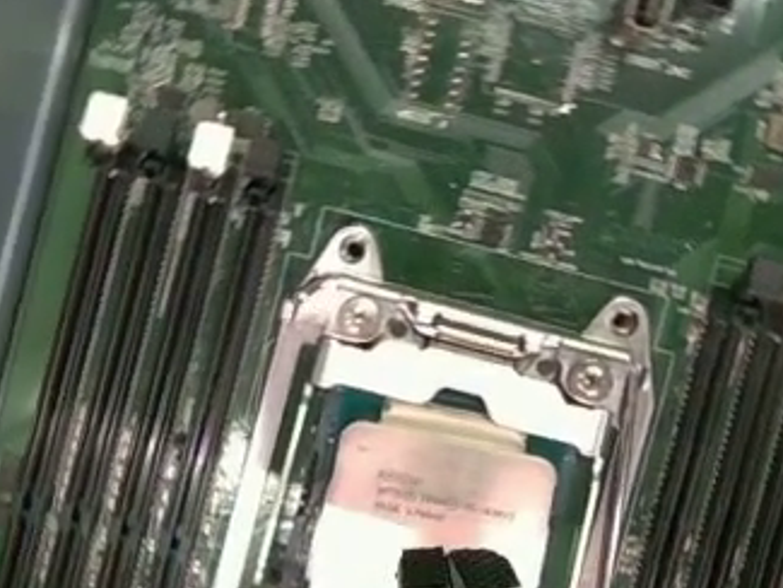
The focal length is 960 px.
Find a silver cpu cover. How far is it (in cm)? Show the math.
Position in the image: (432, 475)
Endpoints: (254, 430), (623, 522)
Apparent span = sqrt((623 - 254)^2 + (522 - 430)^2) = 380 px
Real span: about 7.6 cm
Distance = focal length * real span / apparent span = 960 * 7.6 / 380 = 19.2 cm
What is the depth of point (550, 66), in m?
0.191
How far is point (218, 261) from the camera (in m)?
0.190
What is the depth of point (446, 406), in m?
0.185
